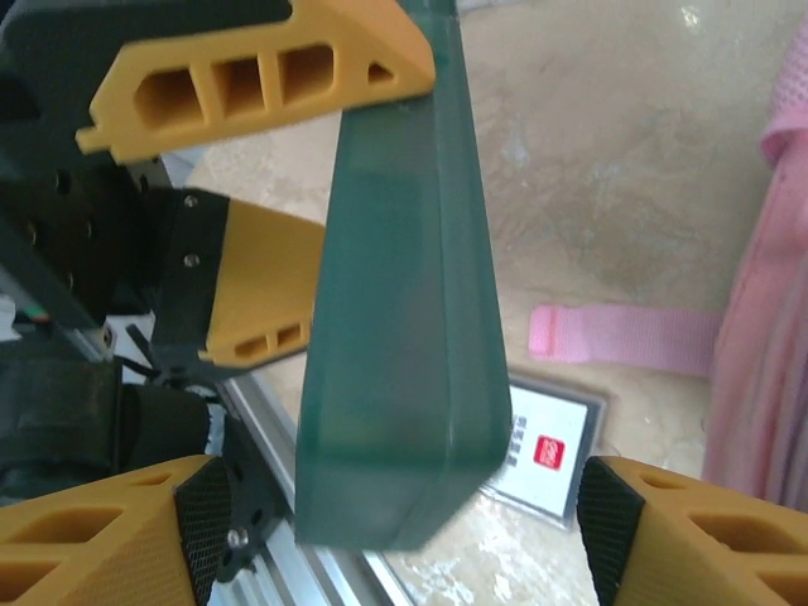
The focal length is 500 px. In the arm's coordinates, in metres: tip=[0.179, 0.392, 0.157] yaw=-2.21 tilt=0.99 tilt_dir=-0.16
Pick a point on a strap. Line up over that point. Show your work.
Strap: at (630, 337)
Where the gripper would land: (404, 479)
Error right in the picture ≈ 0.019 m
Error up in the picture ≈ 0.059 m
Picture right, in the arm's axes = (cos(yaw), sin(yaw)) = (cos(-2.21), sin(-2.21)) = (-0.597, -0.803)
Picture up, in the arm's axes = (-sin(yaw), cos(yaw)) = (0.803, -0.597)
Move = error right × picture right + error up × picture up = 0.019 × (-0.597, -0.803) + 0.059 × (0.803, -0.597) = (0.036, -0.050) m
Target = tip + move = (0.179, 0.392) + (0.036, -0.050) = (0.215, 0.342) m
Length of the move = √(0.036² + (-0.050)²) = 0.062 m
Lined up already (within 0.02 m)? 0.062 ≥ 0.02, so no
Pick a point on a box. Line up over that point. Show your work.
Box: at (393, 330)
Where the gripper would land: (404, 479)
Error right in the picture ≈ 0.017 m (measured parallel to the ground, though from here the point appears left of the landing spot)
Error up in the picture ≈ 0.019 m
Picture right, in the arm's axes = (cos(yaw), sin(yaw)) = (cos(-2.21), sin(-2.21)) = (-0.597, -0.803)
Picture up, in the arm's axes = (-sin(yaw), cos(yaw)) = (0.803, -0.597)
Move = error right × picture right + error up × picture up = 0.017 × (-0.597, -0.803) + 0.019 × (0.803, -0.597) = (0.005, -0.025) m
Target = tip + move = (0.179, 0.392) + (0.005, -0.025) = (0.184, 0.367) m
Length of the move = √(0.005² + (-0.025)²) = 0.025 m
Lined up already (within 0.02 m)? 0.025 ≥ 0.02, so no
